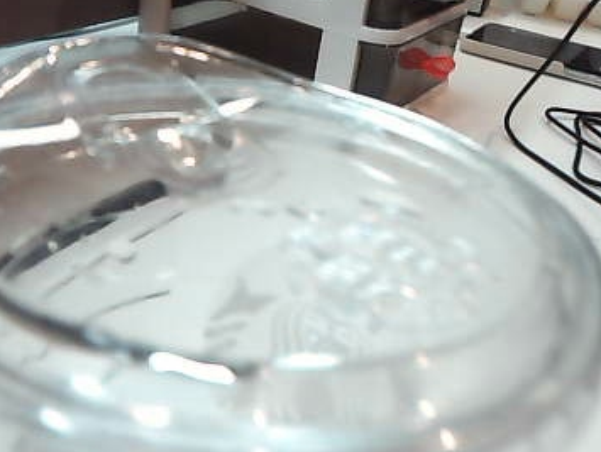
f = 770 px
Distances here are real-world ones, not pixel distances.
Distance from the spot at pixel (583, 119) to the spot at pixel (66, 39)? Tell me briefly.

It comes to 31.4 cm.

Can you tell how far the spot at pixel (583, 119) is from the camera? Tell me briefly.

Estimated at 48.0 cm.

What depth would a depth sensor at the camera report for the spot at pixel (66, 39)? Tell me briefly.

It's 44.6 cm away.

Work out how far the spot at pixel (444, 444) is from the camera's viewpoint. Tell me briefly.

The spot at pixel (444, 444) sits about 21.1 cm away.

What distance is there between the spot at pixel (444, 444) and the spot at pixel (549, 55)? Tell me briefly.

My estimate is 43.1 cm.

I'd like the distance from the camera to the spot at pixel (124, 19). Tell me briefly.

Looks like 46.2 cm.

